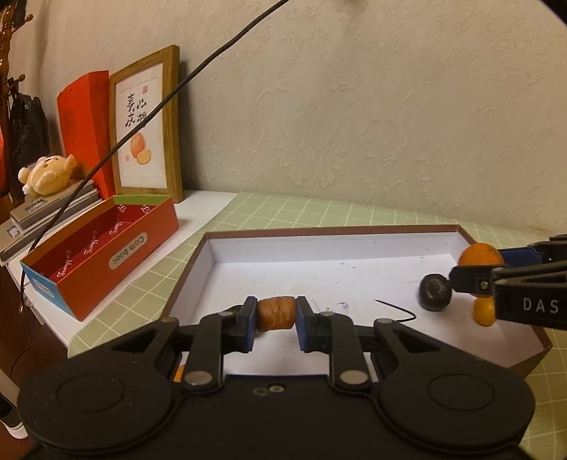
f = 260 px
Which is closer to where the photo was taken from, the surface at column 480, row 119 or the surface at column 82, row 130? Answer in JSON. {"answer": "surface at column 480, row 119"}
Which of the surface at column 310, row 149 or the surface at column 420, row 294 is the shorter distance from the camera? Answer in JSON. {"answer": "surface at column 420, row 294"}
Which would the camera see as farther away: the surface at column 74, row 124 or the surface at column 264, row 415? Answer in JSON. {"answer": "surface at column 74, row 124"}
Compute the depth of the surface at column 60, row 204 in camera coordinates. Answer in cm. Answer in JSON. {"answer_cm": 50.8}
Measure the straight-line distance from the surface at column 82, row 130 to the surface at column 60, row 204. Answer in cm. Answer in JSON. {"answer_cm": 21.6}
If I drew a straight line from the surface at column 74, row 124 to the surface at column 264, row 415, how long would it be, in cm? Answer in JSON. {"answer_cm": 84.8}
